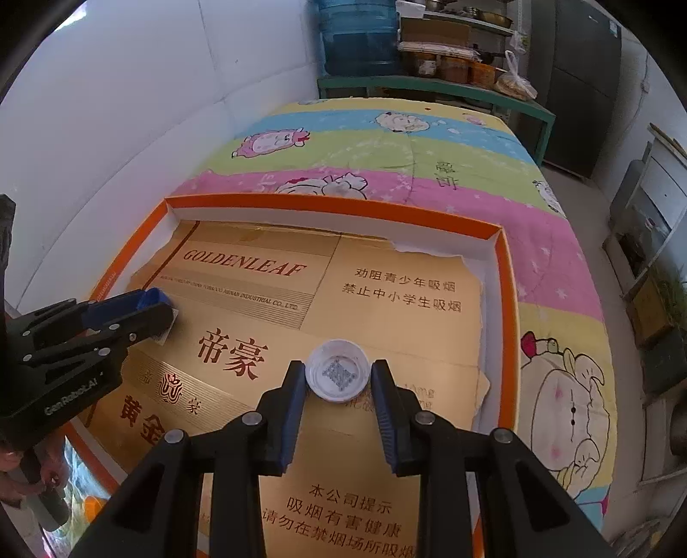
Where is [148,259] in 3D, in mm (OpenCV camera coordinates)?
(-188, -40, 205)

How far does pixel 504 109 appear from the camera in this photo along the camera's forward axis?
3.987 feet

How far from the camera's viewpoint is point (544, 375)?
12.4cm

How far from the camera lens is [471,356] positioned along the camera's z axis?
132mm

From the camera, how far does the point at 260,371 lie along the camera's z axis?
0.137 metres

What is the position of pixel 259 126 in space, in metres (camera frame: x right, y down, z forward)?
(-0.153, -0.323, 0.397)

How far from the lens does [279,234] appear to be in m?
0.201

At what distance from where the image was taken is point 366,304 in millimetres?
158

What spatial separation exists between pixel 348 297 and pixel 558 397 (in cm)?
15.3

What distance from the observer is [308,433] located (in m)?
0.119

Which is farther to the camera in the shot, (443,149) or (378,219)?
(443,149)

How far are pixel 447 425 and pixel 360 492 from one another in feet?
0.220

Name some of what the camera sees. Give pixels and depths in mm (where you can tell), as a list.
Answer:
- shallow orange-rimmed box lid (335, 204): 177 mm
- water jug (356, 39)
- blue cap (153, 295): 155 mm
- white cap (339, 371): 123 mm
- cartoon quilt (429, 155): 272 mm

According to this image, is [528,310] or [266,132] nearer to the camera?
[528,310]

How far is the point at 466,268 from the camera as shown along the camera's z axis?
165 mm

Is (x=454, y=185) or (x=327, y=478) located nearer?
(x=327, y=478)

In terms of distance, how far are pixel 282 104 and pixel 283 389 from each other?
2.258 ft

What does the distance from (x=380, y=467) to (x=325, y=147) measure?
0.337 metres
